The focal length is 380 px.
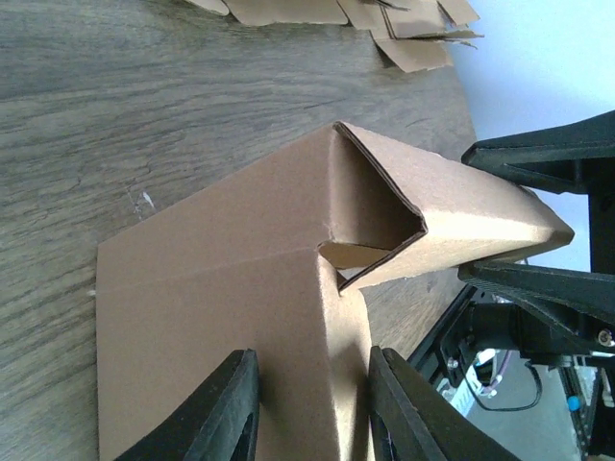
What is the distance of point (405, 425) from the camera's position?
0.213ft

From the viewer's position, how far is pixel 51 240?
21.3 cm

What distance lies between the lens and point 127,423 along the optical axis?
17.8 cm

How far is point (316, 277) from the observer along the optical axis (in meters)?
0.090

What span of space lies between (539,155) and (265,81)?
0.878 ft

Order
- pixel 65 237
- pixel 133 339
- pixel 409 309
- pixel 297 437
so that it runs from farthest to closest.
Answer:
pixel 409 309 > pixel 65 237 > pixel 133 339 > pixel 297 437

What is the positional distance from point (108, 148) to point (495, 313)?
0.484 metres

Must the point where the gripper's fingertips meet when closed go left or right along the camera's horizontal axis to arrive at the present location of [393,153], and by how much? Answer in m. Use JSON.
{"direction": "right", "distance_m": 0.021}

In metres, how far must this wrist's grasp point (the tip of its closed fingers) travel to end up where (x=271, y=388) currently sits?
0.012

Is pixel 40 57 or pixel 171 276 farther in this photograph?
pixel 40 57

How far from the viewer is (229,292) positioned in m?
0.116

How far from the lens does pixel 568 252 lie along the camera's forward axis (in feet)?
2.323

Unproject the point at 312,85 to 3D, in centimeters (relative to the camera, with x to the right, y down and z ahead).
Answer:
(0.1, -15.4, 39.2)

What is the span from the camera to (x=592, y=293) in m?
0.119

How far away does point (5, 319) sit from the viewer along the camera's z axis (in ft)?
0.637

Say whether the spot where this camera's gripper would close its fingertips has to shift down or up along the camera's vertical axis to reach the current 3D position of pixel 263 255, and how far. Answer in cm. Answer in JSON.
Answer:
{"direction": "up", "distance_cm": 2.9}

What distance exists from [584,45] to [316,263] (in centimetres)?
72.0

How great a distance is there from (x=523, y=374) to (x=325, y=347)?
0.715 meters

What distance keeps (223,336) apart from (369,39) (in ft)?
1.550

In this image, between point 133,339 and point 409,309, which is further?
point 409,309

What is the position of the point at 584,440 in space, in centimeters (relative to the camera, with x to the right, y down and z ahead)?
(62.6, 47.3, 85.4)

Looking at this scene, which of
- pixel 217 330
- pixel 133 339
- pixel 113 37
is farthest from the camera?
pixel 113 37

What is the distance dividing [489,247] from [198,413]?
0.104 m

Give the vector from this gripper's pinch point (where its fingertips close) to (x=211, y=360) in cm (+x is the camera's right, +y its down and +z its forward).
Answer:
(-3.3, 0.7, 2.7)

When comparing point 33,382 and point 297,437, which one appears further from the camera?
point 33,382

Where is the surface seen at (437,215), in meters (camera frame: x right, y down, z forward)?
(0.029, -0.004, 0.087)

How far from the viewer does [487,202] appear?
121 millimetres
